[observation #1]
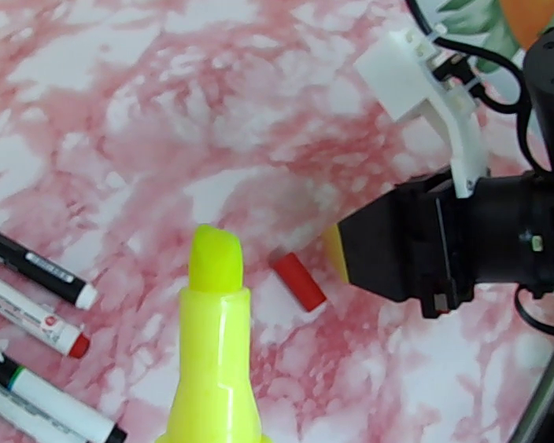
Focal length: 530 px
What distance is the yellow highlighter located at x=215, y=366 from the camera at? It's roughly 5.7 cm from the lens.
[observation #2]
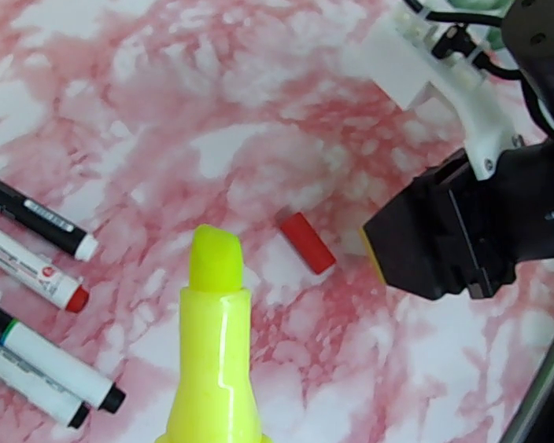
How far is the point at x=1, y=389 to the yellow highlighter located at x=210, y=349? Approximately 21.8 cm.
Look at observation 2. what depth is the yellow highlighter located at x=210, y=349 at I'd say 5.7 cm.
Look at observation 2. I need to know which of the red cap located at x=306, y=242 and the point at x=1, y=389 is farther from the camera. The red cap located at x=306, y=242 sits farther back.
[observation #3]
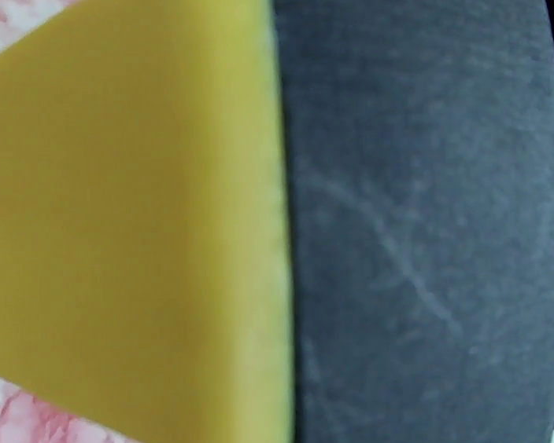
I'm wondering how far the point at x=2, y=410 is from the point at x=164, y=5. Around 25.5 cm.
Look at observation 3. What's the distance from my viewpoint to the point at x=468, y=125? Roughly 3.6 cm.
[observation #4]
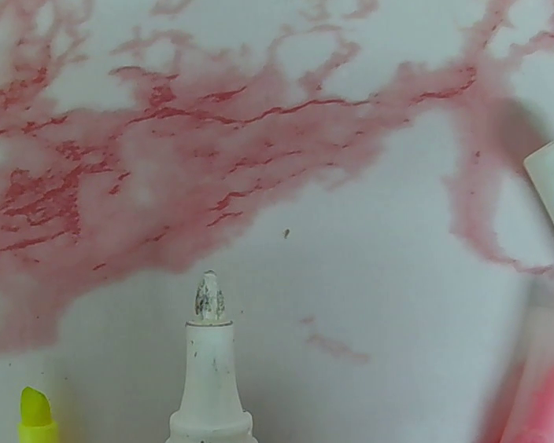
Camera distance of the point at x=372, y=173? Roughly 10.2 cm from the viewpoint.
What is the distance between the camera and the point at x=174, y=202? Looks like 10.1 cm.
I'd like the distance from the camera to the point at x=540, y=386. I'd estimate 9.0 cm.
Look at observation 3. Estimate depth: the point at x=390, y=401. 3.4 cm.
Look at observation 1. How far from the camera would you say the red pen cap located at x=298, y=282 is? The red pen cap located at x=298, y=282 sits about 33.1 cm away.
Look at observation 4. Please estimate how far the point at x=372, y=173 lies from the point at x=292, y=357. Roughly 3.8 cm.
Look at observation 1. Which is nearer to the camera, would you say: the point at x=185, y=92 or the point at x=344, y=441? The point at x=344, y=441 sits closer.
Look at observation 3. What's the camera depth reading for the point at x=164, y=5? About 2.8 cm.
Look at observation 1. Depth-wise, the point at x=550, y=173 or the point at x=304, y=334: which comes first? The point at x=550, y=173 is the nearer one.
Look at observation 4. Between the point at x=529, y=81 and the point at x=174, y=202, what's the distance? Best guess: 8.2 cm.
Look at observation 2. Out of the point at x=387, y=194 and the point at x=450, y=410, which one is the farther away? The point at x=387, y=194, it's more distant.
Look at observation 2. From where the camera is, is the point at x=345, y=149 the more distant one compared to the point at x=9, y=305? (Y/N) Y
